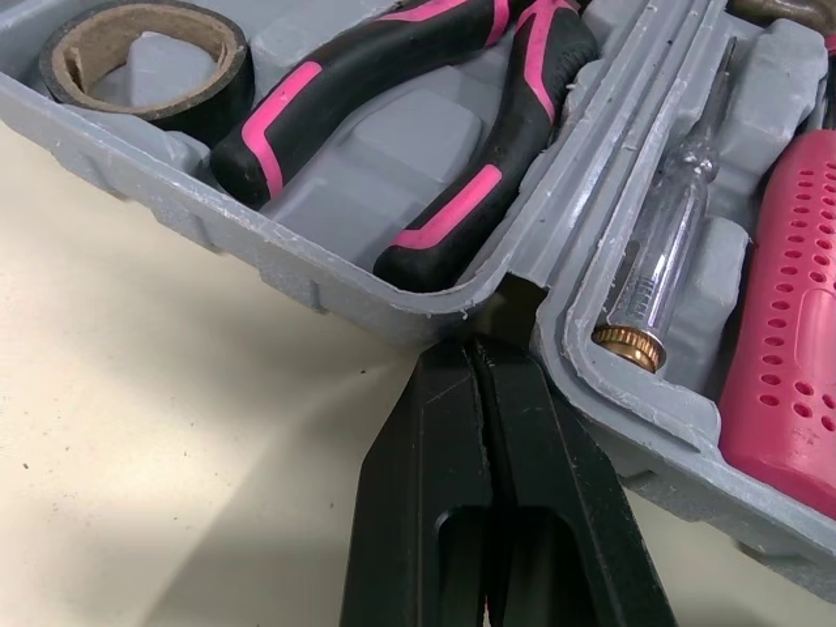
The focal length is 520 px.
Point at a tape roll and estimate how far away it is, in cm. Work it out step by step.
Position in the image: (145, 51)
Endpoints: (54, 32), (254, 90)
Size in pixels = √((254 − 54)² + (90 − 32)²) = 208 px
True size ≈ 4.4 cm
Distance from the camera = focal length × true size / size in pixels = 520 × 4.4 / 208 = 11.0 cm
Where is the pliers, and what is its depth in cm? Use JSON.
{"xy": [391, 79], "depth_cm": 12.5}
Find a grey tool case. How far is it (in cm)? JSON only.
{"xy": [209, 217], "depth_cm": 9.3}
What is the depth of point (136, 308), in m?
0.10
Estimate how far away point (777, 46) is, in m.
0.15
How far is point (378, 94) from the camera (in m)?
0.13
